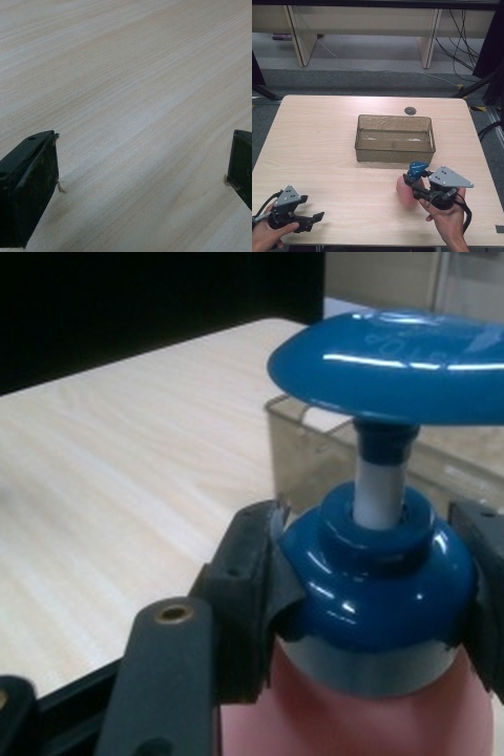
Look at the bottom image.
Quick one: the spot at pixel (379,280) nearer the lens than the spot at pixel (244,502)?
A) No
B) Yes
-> A
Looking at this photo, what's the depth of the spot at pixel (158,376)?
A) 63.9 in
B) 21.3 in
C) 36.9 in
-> B
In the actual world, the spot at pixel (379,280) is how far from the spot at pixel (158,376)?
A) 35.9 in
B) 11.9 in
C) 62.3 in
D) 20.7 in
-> C
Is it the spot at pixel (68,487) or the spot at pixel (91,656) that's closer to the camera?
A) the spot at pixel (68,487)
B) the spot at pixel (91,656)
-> B
